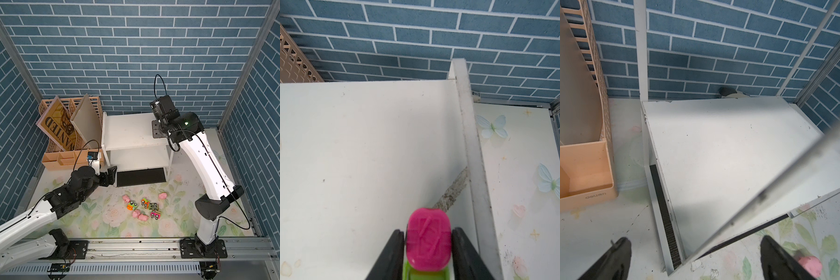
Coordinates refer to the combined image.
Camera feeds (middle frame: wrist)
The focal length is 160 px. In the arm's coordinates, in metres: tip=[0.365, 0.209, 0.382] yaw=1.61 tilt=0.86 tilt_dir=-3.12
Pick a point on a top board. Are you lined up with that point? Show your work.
Top board: at (318, 157)
Where the gripper would land if it went straight down: (424, 234)
Error right in the image ≈ -0.092 m
Error up in the image ≈ 0.053 m
Image right, in the arm's axes = (cos(yaw), sin(yaw)) = (cos(1.61), sin(1.61)) = (-0.039, 0.999)
Image up, in the arm's axes = (-sin(yaw), cos(yaw)) = (-0.999, -0.039)
Move = error right × image right + error up × image up = -0.092 × (-0.039, 0.999) + 0.053 × (-0.999, -0.039) = (-0.049, -0.094) m
Target = tip + move = (0.365, 0.209) + (-0.049, -0.094) = (0.316, 0.115) m
Length of the move = √((-0.049)² + (-0.094)²) = 0.106 m
Lined up (within 0.02 m)? 0.106 ≥ 0.02, so no
